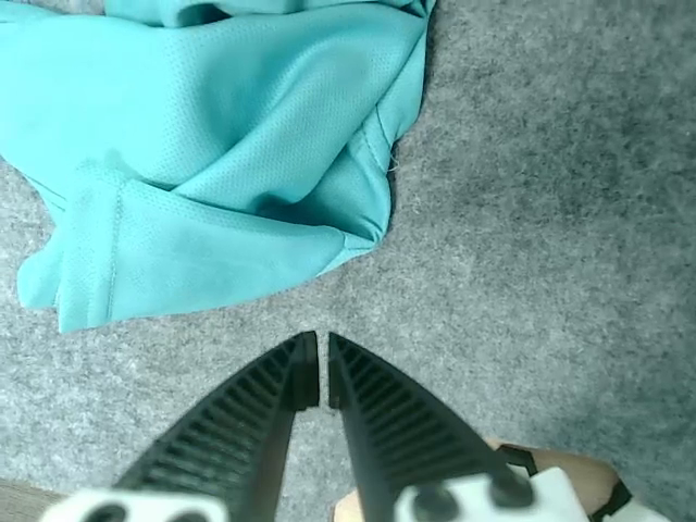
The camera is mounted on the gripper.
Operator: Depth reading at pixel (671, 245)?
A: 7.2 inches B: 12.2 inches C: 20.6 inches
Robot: A: 7.2 inches
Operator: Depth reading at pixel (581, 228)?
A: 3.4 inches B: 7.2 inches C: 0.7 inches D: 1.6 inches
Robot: B: 7.2 inches
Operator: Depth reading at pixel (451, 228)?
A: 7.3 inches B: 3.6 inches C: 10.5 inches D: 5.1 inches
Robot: A: 7.3 inches
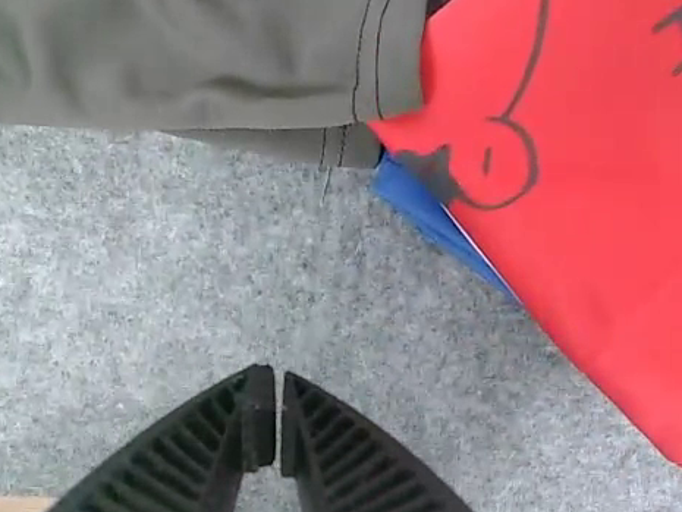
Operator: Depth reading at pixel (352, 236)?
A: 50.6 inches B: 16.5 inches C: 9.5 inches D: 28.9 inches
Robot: C: 9.5 inches
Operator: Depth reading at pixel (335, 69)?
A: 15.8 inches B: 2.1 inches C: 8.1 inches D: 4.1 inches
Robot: C: 8.1 inches
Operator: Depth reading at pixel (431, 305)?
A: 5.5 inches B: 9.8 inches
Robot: B: 9.8 inches
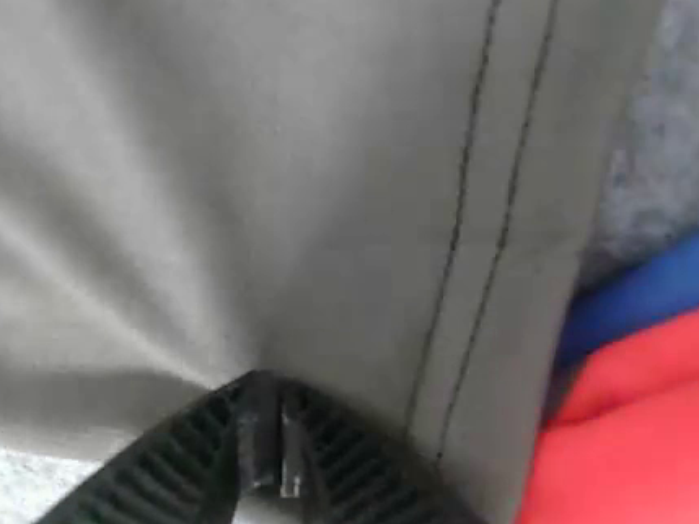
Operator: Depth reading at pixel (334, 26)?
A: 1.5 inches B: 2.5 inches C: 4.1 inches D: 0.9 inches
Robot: C: 4.1 inches
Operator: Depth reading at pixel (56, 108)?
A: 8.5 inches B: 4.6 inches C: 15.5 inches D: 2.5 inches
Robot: B: 4.6 inches
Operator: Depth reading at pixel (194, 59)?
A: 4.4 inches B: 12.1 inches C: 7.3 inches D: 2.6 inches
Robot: A: 4.4 inches
